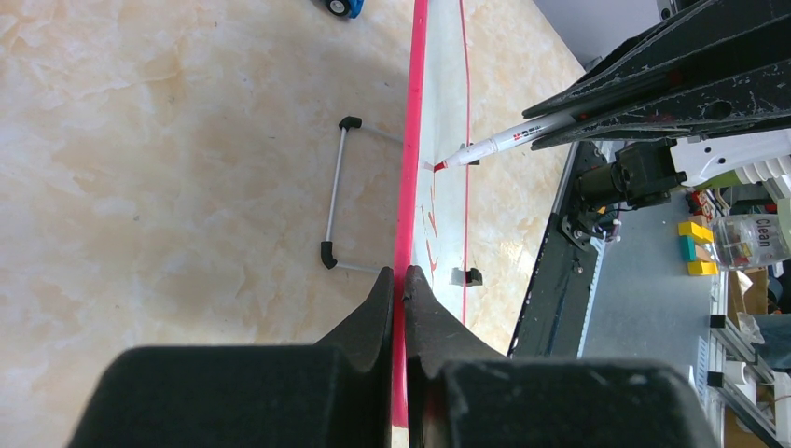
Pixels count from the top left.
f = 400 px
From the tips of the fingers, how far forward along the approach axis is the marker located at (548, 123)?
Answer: For the fingertips to be even with the marker located at (548, 123), the arm must advance 92 mm.
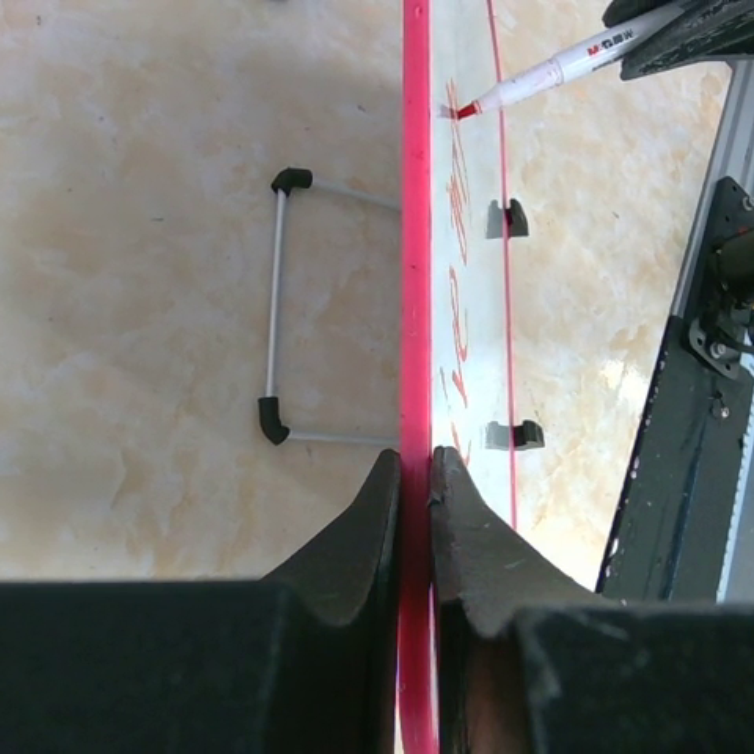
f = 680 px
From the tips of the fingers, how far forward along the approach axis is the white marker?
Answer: For the fingertips to be even with the white marker, the arm must advance 142 mm.
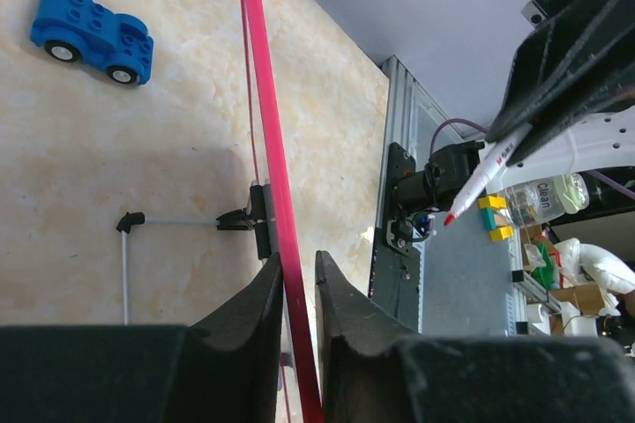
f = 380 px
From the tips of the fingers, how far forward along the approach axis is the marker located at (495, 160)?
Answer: For the fingertips to be even with the marker located at (495, 160), the arm must advance 71 mm.
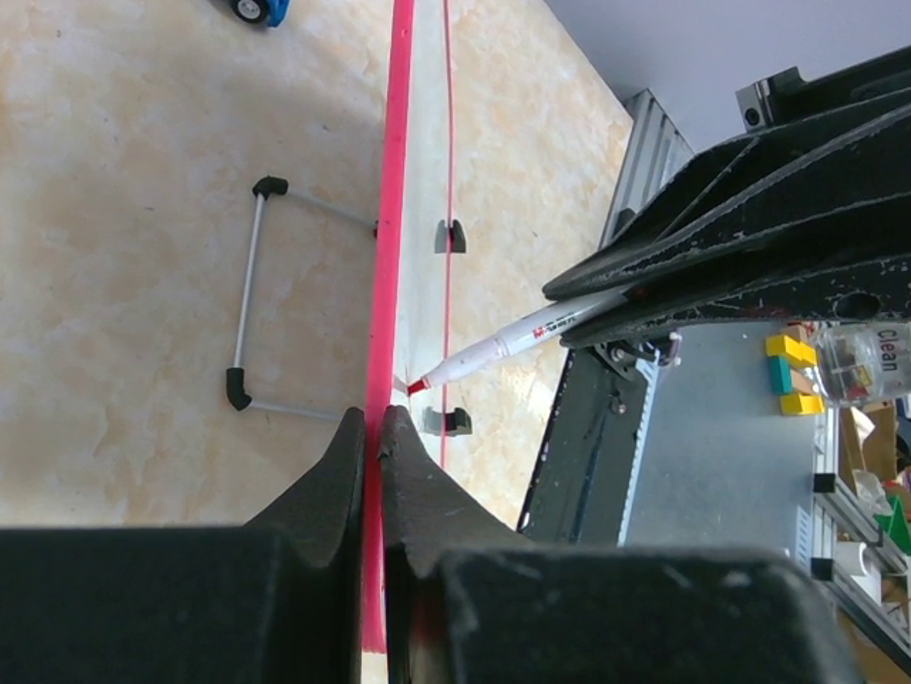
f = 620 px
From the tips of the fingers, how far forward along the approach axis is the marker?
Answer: For the fingertips to be even with the marker, the arm must advance 50 mm.
